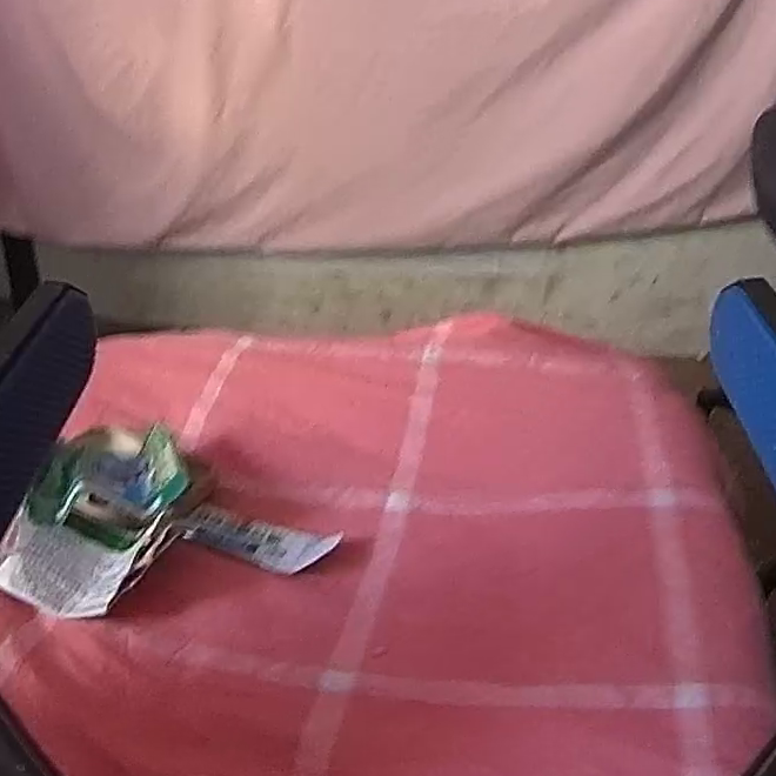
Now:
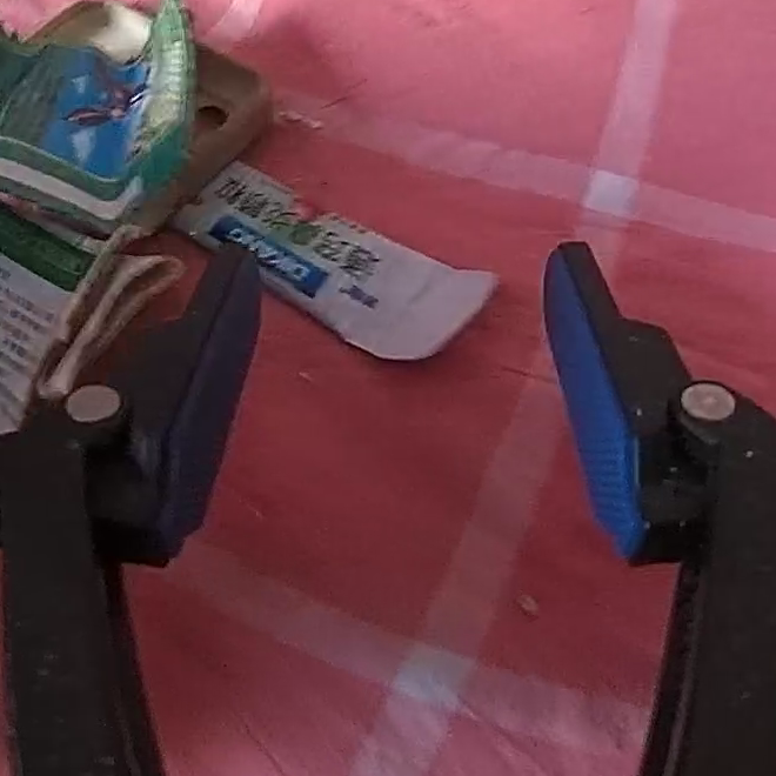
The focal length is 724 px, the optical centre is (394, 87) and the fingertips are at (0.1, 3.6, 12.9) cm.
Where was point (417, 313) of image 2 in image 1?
[304, 555]
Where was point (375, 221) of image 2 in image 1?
[279, 523]
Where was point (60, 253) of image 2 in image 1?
[114, 537]
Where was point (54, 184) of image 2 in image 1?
[110, 505]
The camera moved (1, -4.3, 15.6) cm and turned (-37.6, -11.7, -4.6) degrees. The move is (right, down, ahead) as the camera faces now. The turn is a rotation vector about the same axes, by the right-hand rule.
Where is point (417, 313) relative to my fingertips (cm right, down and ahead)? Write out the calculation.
Same point in image 1: (304, 555)
Lens distortion: too large to triangulate
Estimated depth ≈ 12.6 cm
Right of the camera ≈ 0.4 cm
Down from the camera ≈ 4.1 cm
Offset = (right, down, depth) − fingertips = (0.4, 4.1, 12.6) − (0.1, 3.6, 12.9) = (0.3, 0.5, -0.3) cm
Is that point where the fingertips would close? yes
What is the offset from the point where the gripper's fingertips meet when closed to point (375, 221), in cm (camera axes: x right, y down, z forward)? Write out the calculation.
Same point in image 1: (279, 523)
Lens distortion: too large to triangulate
Estimated depth ≈ 14.3 cm
Right of the camera = (x − centre x) × depth / focal length = (375 − 394) × 14.3 / 724 = -0.4 cm
Down from the camera = (y − centre y) × depth / focal length = (221 − 87) × 14.3 / 724 = 2.6 cm
Offset = (right, down, depth) − fingertips = (-0.4, 2.6, 14.3) − (0.1, 3.6, 12.9) = (-0.5, -1.0, 1.4) cm
Is that point where the fingertips would close? no
